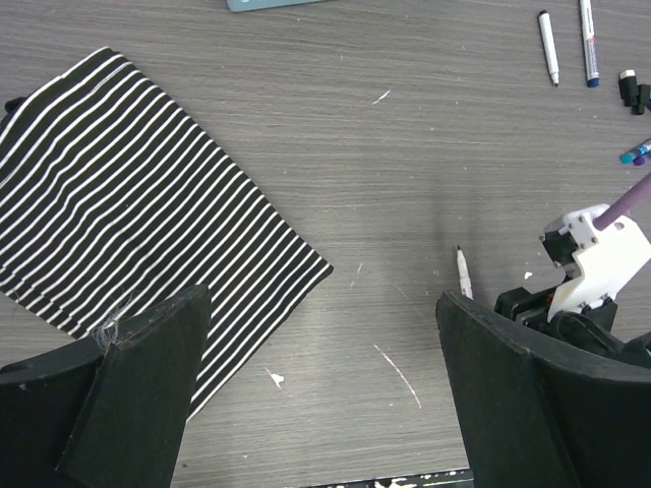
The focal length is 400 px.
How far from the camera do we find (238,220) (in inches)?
13.99

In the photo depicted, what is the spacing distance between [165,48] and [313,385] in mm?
341

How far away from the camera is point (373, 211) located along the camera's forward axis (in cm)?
39.2

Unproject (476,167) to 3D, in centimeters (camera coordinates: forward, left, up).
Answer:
(41.7, -15.8, 8.2)

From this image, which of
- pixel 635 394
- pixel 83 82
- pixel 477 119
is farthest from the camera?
pixel 477 119

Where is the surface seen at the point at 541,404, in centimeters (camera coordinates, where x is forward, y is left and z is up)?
(7.9, -4.3, -3.2)

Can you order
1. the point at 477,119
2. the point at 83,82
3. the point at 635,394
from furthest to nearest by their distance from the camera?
1. the point at 477,119
2. the point at 83,82
3. the point at 635,394

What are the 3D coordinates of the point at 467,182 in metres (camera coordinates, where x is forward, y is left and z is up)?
(0.413, -0.147, 0.066)

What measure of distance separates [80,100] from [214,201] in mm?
135

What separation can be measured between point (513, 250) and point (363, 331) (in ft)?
0.60

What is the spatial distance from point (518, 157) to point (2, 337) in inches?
20.16

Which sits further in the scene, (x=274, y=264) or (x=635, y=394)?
(x=274, y=264)

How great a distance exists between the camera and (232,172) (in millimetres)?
354

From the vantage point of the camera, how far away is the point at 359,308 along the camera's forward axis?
15.05 inches

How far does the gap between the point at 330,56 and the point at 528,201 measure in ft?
0.84

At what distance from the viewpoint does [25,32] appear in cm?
34.3

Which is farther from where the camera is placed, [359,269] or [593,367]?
[359,269]

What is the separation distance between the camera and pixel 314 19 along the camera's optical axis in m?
0.39

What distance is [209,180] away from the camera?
352mm

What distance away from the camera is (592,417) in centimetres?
6.5

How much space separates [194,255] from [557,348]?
0.31 meters

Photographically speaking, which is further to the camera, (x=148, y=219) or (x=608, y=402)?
(x=148, y=219)

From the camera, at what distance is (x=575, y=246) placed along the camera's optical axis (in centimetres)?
25.3
